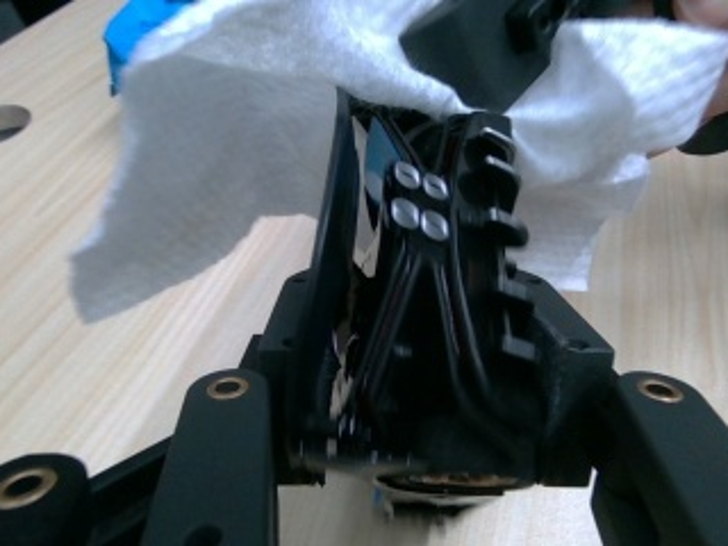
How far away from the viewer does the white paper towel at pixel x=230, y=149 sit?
I'd estimate 0.102 m.
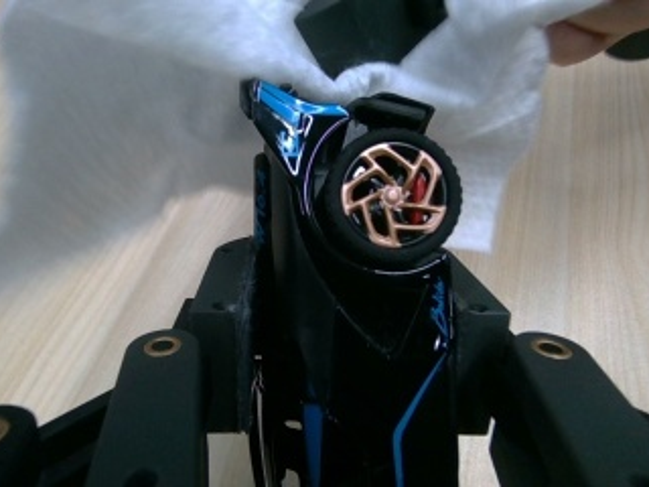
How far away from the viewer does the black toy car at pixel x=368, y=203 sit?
I'd estimate 0.077 m.
